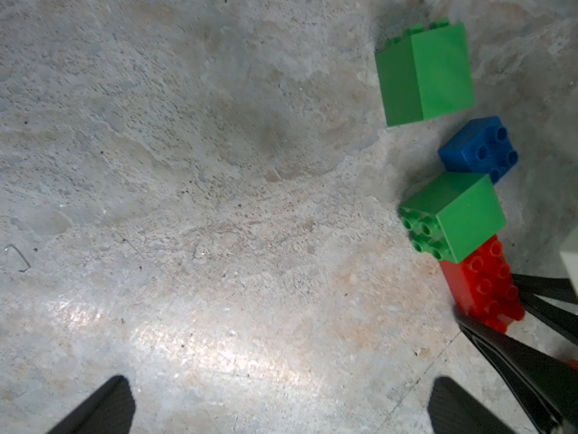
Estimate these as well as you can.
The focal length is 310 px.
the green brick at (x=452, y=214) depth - 0.170 m
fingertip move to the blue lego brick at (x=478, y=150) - 0.113 m right, 0.034 m up, 0.112 m forward
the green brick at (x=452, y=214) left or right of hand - right
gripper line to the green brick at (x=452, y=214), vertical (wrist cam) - 0.008 m up
